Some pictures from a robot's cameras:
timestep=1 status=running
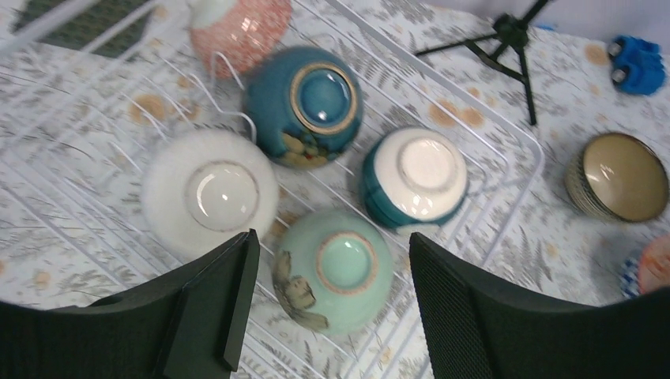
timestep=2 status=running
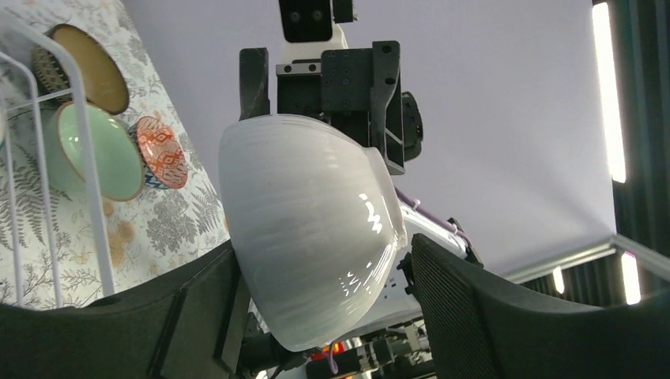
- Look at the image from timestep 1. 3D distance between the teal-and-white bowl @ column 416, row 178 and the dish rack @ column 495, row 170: 18 centimeters
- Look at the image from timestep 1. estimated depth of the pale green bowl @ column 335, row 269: 27 centimeters
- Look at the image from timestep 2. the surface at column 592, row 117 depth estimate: 82 centimeters
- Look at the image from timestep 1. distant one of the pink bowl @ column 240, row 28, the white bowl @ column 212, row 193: The pink bowl
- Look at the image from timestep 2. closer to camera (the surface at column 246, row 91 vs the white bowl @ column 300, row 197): The white bowl @ column 300, row 197
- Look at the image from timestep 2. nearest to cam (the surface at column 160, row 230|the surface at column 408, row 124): The surface at column 408, row 124
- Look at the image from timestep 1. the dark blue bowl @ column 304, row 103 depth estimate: 29 centimeters
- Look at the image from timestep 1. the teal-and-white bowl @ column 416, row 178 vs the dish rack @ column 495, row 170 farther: The dish rack
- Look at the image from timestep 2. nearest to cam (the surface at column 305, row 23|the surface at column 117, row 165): The surface at column 305, row 23
